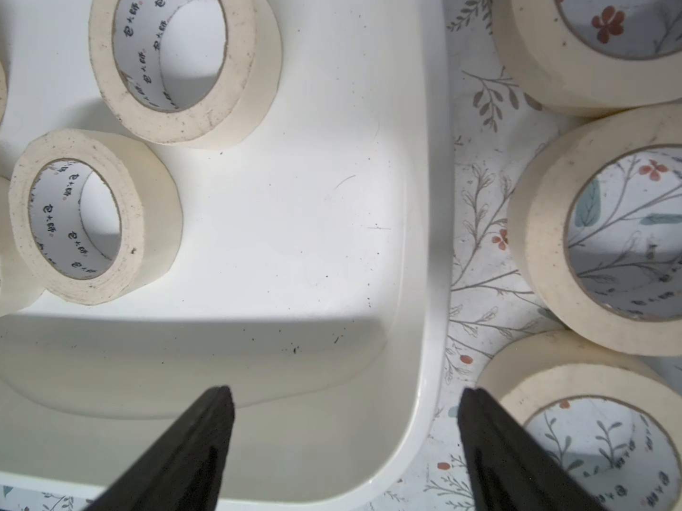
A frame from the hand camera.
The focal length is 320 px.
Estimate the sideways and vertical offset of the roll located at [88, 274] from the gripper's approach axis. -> 19.9 cm to the left, then 5.2 cm down
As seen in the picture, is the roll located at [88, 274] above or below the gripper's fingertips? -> above
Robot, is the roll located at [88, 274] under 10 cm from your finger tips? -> nope
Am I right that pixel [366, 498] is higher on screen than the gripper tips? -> nope
